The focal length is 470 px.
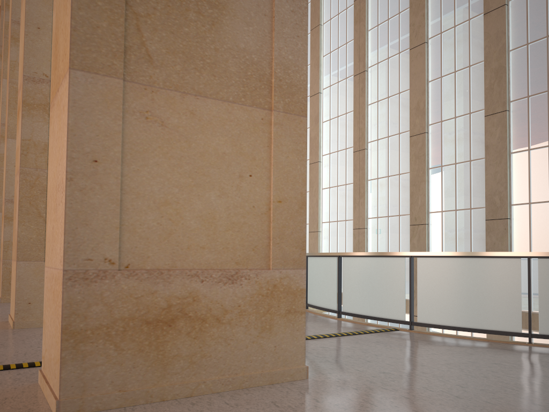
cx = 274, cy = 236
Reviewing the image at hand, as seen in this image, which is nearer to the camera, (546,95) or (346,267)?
(346,267)

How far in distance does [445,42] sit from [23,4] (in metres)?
14.0

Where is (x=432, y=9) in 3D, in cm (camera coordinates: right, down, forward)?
(605, -870, 1818)

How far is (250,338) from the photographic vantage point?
19.3 feet

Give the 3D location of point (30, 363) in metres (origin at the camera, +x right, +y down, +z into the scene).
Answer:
(-3.53, 1.83, 6.86)

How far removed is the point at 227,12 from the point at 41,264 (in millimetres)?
7436

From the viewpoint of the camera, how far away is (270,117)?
619 cm

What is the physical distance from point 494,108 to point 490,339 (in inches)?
368

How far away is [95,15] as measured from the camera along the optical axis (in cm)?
503

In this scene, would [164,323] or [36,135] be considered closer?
[164,323]

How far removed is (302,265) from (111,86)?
125 inches

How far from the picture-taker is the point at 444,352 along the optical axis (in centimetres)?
824

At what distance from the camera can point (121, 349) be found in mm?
5064

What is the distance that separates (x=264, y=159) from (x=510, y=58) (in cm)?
1305

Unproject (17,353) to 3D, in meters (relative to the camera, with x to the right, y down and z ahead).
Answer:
(-4.20, 1.90, 7.76)

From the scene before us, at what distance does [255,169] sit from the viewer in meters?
6.05

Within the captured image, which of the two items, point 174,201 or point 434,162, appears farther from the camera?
point 434,162

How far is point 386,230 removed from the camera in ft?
65.2

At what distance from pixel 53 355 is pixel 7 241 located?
12811 millimetres

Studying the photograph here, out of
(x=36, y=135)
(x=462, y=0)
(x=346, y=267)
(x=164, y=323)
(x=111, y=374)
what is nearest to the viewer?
(x=111, y=374)

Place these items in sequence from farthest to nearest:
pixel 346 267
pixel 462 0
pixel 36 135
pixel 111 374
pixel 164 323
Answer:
pixel 462 0
pixel 346 267
pixel 36 135
pixel 164 323
pixel 111 374

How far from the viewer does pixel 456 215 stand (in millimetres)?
16937

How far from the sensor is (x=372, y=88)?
20.8 metres
